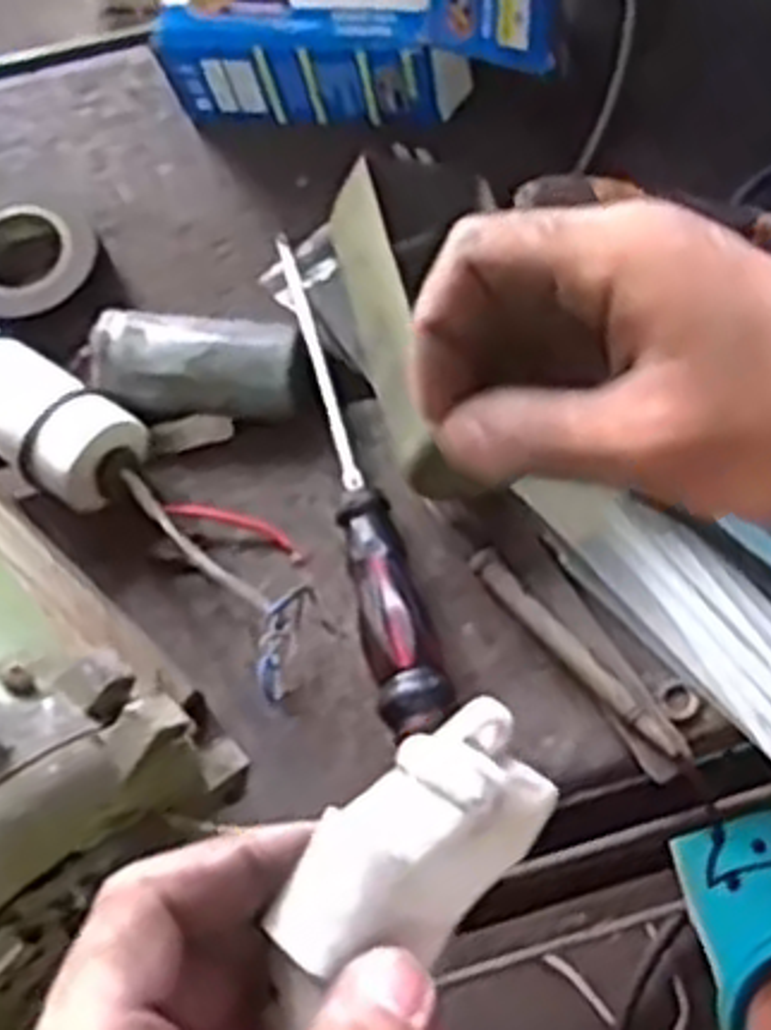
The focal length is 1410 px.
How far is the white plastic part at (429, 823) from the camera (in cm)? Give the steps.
Edges: (514, 718), (299, 971)
Real span across the view: about 7.5 cm
Span in pixels = sqrt((514 - 299)^2 + (971 - 718)^2) = 332 px
Depth = focal length * real span / span in pixels = 1410 * 7.5 / 332 = 31.9 cm
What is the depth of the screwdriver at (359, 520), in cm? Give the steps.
Edges: (276, 246), (436, 728)
Real span across the view: about 20.7 cm
Span in pixels = sqrt((436 - 276)^2 + (728 - 246)^2) = 508 px
Depth = focal length * real span / span in pixels = 1410 * 20.7 / 508 = 57.5 cm
